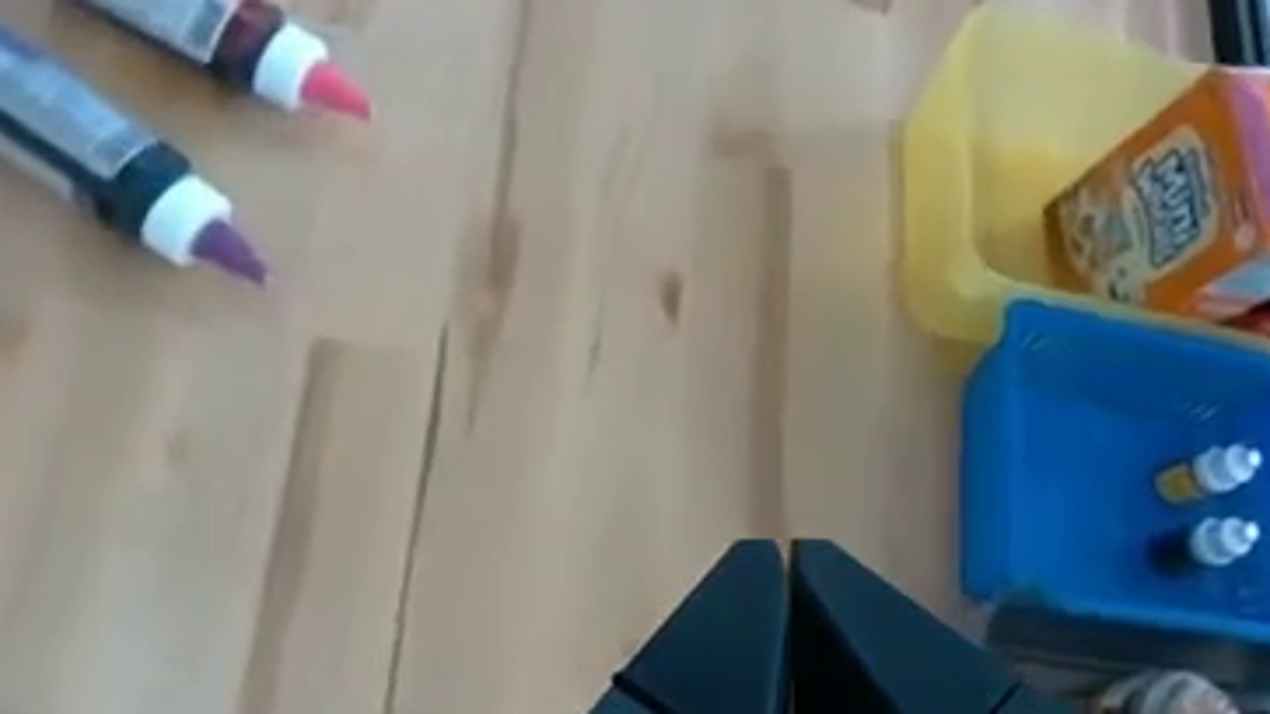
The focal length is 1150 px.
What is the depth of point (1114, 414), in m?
0.49
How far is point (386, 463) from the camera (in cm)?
39.3
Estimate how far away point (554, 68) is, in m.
0.46
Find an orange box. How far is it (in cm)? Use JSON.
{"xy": [1201, 222], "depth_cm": 41.5}
